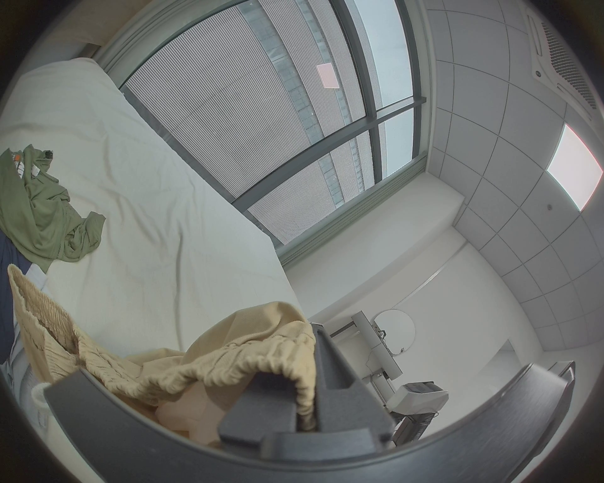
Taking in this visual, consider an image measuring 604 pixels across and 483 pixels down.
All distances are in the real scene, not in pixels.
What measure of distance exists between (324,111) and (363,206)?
1.260 m

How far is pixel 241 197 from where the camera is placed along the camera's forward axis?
1500mm

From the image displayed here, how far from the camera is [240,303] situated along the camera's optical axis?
1.863 feet

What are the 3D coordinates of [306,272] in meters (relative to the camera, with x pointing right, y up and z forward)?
(0.061, -0.410, 2.179)

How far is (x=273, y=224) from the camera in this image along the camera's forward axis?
72.72 inches

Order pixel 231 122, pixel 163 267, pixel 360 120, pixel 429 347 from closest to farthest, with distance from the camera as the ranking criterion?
pixel 163 267 → pixel 231 122 → pixel 360 120 → pixel 429 347

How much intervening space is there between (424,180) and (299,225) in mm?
2089

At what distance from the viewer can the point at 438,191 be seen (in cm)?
191.3

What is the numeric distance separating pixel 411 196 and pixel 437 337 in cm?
209.2

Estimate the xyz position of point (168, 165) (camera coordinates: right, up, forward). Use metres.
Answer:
(-0.644, 0.369, 0.599)

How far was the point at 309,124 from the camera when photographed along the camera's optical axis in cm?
129.3

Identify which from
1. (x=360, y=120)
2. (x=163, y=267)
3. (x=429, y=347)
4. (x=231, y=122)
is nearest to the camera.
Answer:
(x=163, y=267)

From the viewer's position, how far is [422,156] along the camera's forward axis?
1925 mm

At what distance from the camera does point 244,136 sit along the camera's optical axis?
1.142 metres

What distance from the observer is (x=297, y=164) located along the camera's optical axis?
4.671ft

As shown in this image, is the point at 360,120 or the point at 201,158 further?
the point at 360,120

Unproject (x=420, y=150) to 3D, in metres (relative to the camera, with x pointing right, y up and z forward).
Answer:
(1.831, 1.410, 1.955)

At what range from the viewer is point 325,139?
4.752 feet

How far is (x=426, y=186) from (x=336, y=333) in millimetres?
2635

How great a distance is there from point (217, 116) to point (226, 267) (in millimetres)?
1129

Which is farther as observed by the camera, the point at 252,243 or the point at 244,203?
the point at 244,203

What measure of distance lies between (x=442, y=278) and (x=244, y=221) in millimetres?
2818

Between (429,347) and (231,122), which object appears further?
(429,347)
